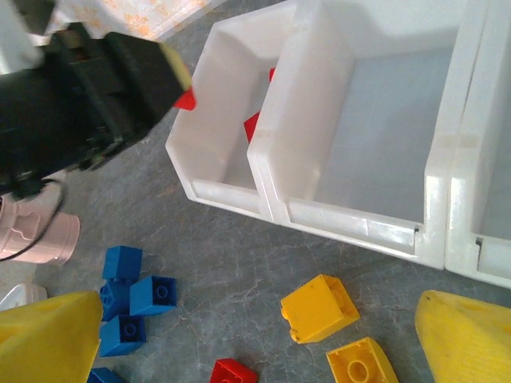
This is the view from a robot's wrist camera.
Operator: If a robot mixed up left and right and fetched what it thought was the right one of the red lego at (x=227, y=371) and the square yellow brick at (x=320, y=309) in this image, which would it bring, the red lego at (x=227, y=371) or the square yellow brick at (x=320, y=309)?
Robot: the red lego
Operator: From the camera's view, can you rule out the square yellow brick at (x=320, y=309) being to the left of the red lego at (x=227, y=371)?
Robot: yes
